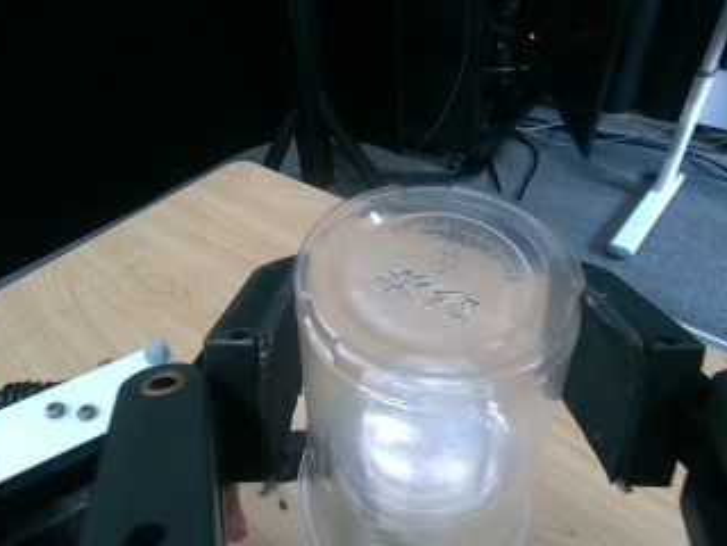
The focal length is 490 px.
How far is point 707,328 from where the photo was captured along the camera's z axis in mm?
1131

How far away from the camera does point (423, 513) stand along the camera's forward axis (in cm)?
9.2

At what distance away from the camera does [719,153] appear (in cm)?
166.0

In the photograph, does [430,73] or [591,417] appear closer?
[591,417]

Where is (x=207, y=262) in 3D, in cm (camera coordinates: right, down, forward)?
(-15.0, -1.0, 48.2)

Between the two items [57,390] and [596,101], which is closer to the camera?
[57,390]

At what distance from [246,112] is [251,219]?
1145 millimetres

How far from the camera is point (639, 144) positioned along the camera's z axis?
1774 millimetres

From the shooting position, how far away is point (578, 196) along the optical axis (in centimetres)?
158.3

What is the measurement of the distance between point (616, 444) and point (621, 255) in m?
1.421

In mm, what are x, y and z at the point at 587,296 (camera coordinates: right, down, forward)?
(40, 4, 87)

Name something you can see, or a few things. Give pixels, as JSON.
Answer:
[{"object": "top clear cup", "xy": [432, 283]}]

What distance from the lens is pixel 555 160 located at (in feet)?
5.776

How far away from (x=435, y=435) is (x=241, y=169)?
578 mm

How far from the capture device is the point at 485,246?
9.4 cm

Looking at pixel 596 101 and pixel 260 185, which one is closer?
pixel 260 185

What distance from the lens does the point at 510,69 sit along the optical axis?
164.7cm
